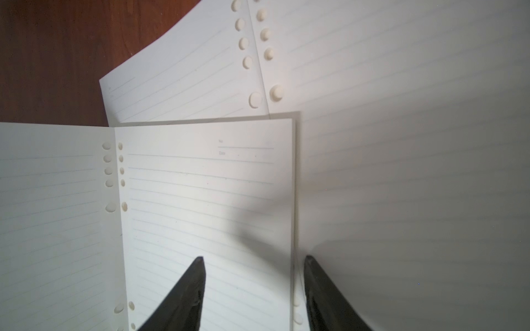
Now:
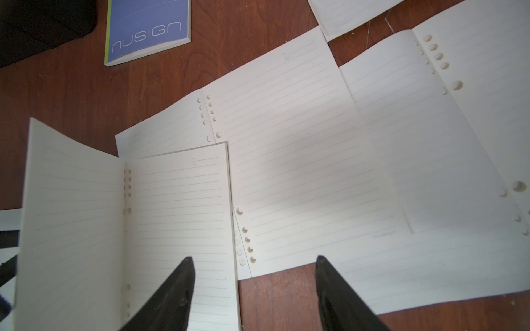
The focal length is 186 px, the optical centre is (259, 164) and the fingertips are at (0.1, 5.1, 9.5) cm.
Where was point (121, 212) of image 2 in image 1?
[111, 207]
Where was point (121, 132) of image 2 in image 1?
[107, 76]
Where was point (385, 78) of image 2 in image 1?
out of view
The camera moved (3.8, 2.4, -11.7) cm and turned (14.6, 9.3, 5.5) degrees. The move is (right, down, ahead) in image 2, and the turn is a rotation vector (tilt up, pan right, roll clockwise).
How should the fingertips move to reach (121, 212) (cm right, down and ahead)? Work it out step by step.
Same point in image 1: (111, 207)
Lens distortion: small
Without the rotation = (111, 207) rotated by (-14.6, -9.3, -5.5) degrees = (39, 296)
Parallax in y = 296 - 212 = 84 px
Pixels from centre = 296 - 164 = 132 px
Depth = (focal length * move down - pixels from centre * move ahead) / parallax = (186 * 2.4 - 132 * (-11.7)) / 84 = (446.4 - (-1544.4)) / 84 = 1990.8 / 84 = 23.7 cm
Right of the camera: about -17.6 cm
Down from the camera: about 5.7 cm
From the fingertips = (right, down, depth) - fingertips = (-17.6, 5.7, 23.7) - (0.1, 5.1, 9.5) = (-17.7, 0.6, 14.2) cm
Between the fingers? no
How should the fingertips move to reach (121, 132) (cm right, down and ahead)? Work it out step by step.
Same point in image 1: (107, 76)
Lens distortion: small
Without the rotation = (107, 76) rotated by (-14.6, -9.3, -5.5) degrees = (58, 137)
Parallax in x = 58 - 121 = -63 px
Pixels from centre = 58 - 259 = -201 px
Depth = (focal length * move right - pixels from centre * move ahead) / parallax = (186 * 3.8 - (-201) * (-11.7)) / (-63) = (706.8 - 2351.7) / (-63) = -1644.9 / (-63) = 26.1 cm
Right of the camera: about -19.4 cm
Down from the camera: about -4.1 cm
From the fingertips = (right, down, depth) - fingertips = (-19.4, -4.1, 26.1) - (0.1, 5.1, 9.5) = (-19.5, -9.2, 16.6) cm
Between the fingers? no
